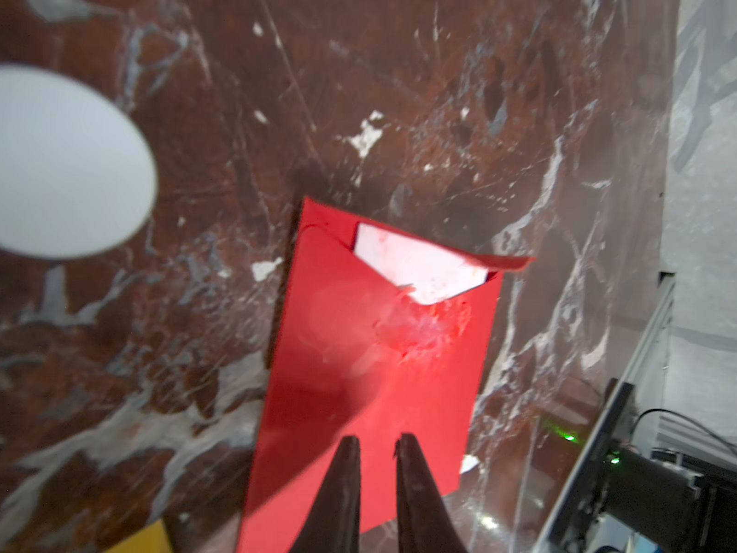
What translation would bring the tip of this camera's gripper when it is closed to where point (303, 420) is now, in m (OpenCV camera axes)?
(-0.024, -0.009, 0.001)

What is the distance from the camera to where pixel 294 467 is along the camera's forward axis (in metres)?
0.097

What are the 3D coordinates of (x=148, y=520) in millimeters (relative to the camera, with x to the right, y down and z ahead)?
(-53, 56, 77)

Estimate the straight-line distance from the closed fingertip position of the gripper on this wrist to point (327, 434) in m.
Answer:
0.018

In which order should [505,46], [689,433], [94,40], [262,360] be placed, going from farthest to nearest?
[689,433] → [505,46] → [262,360] → [94,40]

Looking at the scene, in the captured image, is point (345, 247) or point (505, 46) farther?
point (505, 46)

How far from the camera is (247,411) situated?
0.088m

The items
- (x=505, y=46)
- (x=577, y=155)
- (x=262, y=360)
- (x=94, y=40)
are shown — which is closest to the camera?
(x=94, y=40)

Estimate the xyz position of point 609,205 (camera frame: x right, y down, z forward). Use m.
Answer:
(0.196, -0.054, 0.244)

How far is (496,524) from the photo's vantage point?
0.648 ft

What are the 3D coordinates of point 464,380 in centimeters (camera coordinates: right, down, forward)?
(4.6, 4.7, 14.7)

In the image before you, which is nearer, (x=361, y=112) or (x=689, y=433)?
(x=361, y=112)

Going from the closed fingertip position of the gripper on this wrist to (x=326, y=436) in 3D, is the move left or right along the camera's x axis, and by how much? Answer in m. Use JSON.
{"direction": "left", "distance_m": 0.017}

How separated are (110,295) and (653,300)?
54.4 cm

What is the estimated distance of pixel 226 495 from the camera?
0.088 metres

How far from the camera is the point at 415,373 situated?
0.405 ft

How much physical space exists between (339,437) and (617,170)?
28.5 cm

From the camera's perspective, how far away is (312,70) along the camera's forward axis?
8.6cm

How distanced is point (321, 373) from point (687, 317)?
0.634m

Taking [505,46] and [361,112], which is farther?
[505,46]

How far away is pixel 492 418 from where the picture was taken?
17.5cm

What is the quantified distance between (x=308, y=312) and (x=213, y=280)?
0.027 m

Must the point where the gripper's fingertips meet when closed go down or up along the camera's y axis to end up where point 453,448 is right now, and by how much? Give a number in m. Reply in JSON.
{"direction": "down", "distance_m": 0.028}

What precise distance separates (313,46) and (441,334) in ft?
0.340

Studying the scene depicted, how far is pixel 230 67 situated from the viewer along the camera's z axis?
0.074m

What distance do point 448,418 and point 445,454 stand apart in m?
0.017

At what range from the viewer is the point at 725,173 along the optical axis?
369mm
